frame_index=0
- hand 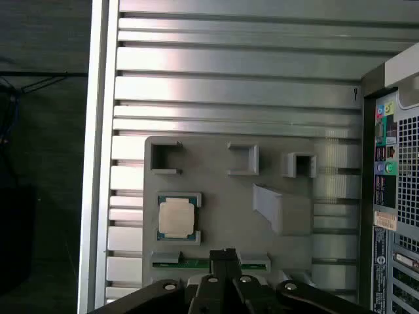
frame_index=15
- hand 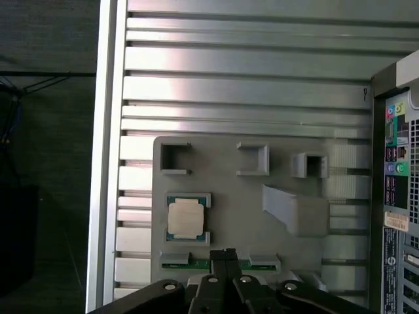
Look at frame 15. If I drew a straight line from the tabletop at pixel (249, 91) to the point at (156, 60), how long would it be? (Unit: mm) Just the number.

130

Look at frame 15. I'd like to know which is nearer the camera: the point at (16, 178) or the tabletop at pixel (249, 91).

tabletop at pixel (249, 91)

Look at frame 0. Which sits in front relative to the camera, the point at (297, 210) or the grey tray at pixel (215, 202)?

point at (297, 210)

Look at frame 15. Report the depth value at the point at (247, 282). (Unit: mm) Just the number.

109

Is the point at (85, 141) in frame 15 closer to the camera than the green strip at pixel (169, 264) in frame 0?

No.

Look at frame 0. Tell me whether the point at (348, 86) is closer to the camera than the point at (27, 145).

Yes.

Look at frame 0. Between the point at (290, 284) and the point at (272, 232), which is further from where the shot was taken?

point at (272, 232)

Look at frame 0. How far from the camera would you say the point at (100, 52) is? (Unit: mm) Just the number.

345

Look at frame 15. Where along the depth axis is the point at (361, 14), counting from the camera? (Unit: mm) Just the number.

345

